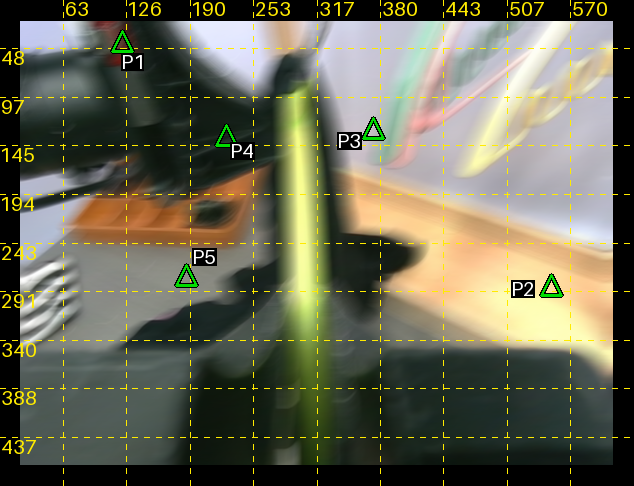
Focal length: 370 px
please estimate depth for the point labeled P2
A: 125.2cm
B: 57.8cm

B

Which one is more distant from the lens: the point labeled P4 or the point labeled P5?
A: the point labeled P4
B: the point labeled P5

B

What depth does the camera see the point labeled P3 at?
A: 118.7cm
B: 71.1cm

B

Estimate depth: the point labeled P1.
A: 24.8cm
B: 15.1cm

B

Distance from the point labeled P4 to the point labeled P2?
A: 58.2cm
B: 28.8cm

A

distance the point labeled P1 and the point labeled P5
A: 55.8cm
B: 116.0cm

A

